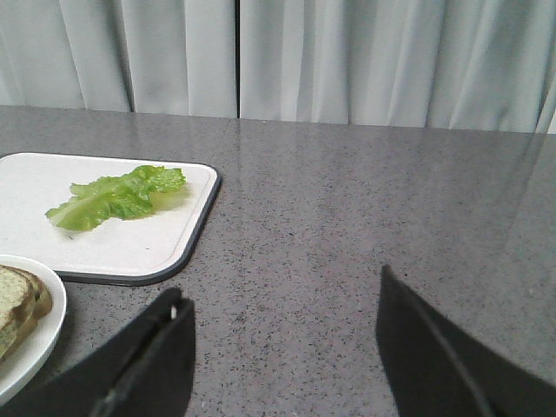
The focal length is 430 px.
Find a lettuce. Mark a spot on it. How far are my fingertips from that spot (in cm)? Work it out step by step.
Where the fingertips would meet: at (286, 316), depth ~ 11.7 cm
Lettuce: at (116, 198), depth ~ 48.8 cm
Ahead = object depth - fingertip depth = 48.8 - 11.7 = 37.1 cm
Right of the fingertips ~ -18.3 cm
Down from the fingertips ~ -3.2 cm
Distance = sqrt(ahead**2 + right**2 + down**2) = sqrt(37.1**2 + (-18.3)**2 + (-3.2)**2) = 41.5 cm
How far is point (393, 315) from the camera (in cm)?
10.0
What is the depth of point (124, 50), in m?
0.763
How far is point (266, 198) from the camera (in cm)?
54.2
